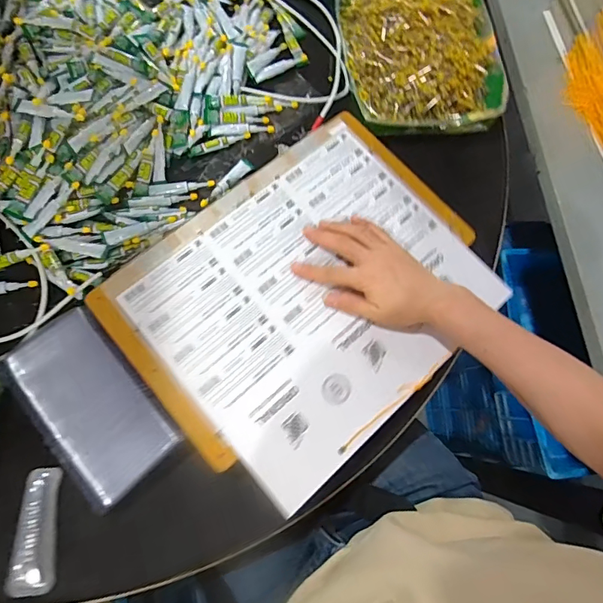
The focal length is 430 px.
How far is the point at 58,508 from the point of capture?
431 mm

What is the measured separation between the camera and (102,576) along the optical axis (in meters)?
0.476

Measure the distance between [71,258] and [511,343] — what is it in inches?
18.85

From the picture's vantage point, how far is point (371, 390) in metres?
0.460

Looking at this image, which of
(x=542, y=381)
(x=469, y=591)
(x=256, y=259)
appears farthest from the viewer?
(x=256, y=259)

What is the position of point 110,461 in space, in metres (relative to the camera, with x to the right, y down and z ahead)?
(-0.192, 0.160, 0.435)

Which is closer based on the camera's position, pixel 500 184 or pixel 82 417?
pixel 82 417

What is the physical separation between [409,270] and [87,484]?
39.3cm

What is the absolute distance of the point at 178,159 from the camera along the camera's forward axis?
0.542 m

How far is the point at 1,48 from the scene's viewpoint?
0.538m

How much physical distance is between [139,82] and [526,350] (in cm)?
55.0

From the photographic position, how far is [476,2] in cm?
63.4

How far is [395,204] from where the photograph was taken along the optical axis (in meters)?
0.526

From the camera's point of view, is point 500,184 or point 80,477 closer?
point 80,477

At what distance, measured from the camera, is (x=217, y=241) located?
48.3 centimetres

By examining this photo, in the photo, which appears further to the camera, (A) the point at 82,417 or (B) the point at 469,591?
(A) the point at 82,417

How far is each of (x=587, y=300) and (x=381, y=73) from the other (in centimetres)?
41.4

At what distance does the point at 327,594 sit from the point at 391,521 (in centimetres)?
7.9

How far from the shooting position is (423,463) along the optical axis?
569 millimetres

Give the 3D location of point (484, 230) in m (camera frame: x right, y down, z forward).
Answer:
(0.234, -0.091, 0.557)

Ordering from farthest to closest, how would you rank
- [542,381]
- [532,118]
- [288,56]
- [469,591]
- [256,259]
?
[532,118] > [288,56] > [256,259] > [542,381] > [469,591]

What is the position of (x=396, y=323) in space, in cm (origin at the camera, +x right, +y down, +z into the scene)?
(10.1, 2.2, 46.8)

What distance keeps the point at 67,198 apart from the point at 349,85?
1.326 feet
